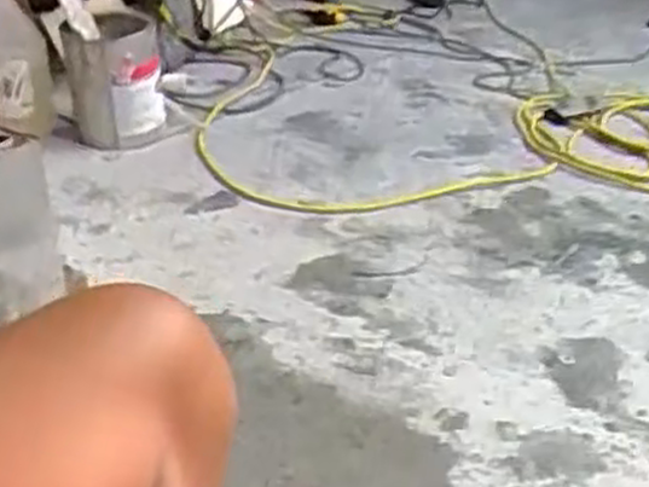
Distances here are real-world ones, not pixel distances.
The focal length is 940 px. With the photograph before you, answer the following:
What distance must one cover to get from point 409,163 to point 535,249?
0.371 meters

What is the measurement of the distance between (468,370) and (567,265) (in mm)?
308

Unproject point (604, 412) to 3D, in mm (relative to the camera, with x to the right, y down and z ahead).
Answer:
(321, 194, 1049)

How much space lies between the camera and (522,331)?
3.942 ft

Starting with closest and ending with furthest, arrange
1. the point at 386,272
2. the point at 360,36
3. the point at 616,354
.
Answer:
the point at 616,354, the point at 386,272, the point at 360,36

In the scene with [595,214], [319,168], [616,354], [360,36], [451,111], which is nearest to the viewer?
[616,354]

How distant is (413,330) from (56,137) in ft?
2.853

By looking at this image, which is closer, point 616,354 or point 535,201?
point 616,354

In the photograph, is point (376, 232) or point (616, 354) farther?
point (376, 232)

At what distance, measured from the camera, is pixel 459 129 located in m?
1.862

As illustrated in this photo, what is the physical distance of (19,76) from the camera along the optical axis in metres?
1.728

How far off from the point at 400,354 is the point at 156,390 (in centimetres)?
74.8

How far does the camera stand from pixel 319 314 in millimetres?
1239

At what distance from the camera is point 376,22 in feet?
8.056

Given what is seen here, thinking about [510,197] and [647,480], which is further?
[510,197]

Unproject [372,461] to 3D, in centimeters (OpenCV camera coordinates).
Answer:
(5.1, 23.0, 98.4)

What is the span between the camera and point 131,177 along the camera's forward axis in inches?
64.23

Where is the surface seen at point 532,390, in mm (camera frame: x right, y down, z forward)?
(245, 174, 1086)

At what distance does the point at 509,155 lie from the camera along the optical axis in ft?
5.761

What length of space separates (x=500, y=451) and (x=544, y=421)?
0.242 feet

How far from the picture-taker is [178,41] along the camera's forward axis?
2133mm

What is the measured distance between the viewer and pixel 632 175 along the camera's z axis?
165.4cm

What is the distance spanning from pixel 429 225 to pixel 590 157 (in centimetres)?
43.9
